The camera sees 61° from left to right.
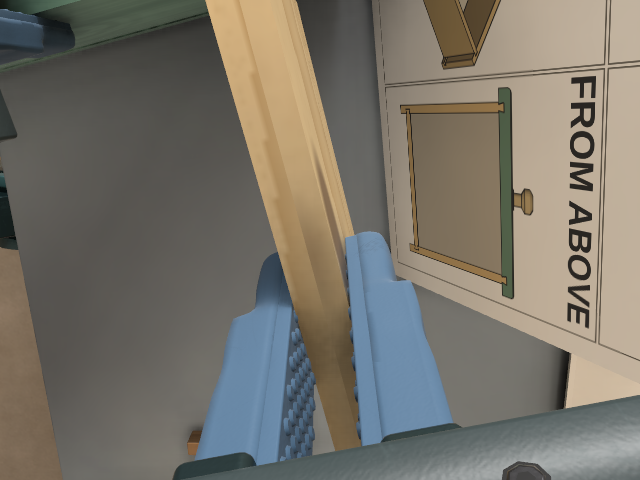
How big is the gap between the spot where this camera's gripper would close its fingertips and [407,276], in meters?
0.169

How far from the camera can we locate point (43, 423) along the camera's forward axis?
1352 mm

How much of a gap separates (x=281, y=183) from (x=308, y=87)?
0.047 m

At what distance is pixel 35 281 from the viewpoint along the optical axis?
0.349 meters

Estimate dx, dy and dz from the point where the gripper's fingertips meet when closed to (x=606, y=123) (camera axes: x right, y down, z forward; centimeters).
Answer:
(9.3, -4.8, 3.0)

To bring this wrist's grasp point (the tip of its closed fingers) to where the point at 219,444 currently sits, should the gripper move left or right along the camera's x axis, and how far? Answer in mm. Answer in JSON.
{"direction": "left", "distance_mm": 19}

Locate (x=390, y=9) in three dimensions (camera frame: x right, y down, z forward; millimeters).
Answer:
(35, -116, 274)

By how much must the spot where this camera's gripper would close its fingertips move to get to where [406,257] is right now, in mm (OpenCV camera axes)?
(47, 1, 158)

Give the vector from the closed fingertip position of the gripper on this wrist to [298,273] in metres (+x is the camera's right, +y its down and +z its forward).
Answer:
(-0.007, -0.002, -0.033)

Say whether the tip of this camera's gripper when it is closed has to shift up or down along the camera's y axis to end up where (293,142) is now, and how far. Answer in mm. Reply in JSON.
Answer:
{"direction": "up", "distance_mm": 29}

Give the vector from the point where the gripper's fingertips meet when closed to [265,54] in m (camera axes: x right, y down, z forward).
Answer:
(-0.013, -0.046, -0.046)

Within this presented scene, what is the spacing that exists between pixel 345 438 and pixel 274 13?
0.315ft

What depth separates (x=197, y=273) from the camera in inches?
13.44

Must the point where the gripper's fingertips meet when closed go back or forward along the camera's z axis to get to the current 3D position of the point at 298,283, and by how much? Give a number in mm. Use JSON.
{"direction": "back", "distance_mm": 33}

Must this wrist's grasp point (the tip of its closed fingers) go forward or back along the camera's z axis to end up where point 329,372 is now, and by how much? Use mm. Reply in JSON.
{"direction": "back", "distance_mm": 27}

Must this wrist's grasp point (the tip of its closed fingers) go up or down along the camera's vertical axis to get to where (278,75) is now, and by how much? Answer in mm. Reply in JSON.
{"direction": "up", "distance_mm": 42}

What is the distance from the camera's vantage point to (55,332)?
1.177ft

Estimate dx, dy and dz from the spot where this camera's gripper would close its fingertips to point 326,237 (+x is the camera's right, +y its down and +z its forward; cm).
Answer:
(-0.1, -1.0, -3.6)

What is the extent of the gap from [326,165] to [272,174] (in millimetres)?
38

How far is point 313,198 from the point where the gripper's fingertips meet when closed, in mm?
42
